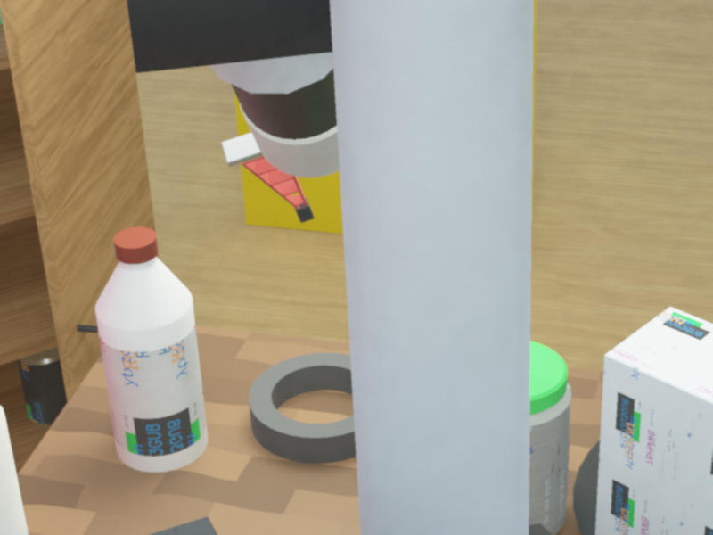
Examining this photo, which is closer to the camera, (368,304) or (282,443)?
(368,304)

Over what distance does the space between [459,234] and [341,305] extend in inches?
84.62

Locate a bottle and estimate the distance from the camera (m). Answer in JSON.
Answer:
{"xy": [151, 359], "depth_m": 1.092}

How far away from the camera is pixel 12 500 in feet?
2.703

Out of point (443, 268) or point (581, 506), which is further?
point (581, 506)

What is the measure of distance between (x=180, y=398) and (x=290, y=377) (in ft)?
0.382

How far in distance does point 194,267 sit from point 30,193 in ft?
3.320

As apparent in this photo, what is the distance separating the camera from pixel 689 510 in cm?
77.3

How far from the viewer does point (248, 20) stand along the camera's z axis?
662mm

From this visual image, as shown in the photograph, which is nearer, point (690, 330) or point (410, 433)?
point (410, 433)

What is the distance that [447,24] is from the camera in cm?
58.0

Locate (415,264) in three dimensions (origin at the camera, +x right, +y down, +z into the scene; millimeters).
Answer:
(24, -1, 631)

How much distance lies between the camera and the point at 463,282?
635mm

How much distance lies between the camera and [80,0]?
1671 mm

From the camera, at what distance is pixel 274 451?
1155 millimetres

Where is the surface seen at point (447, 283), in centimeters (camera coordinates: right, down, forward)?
(3.8, 0.6, 63.4)

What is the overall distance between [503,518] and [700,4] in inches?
134.11

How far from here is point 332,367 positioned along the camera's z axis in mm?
1213
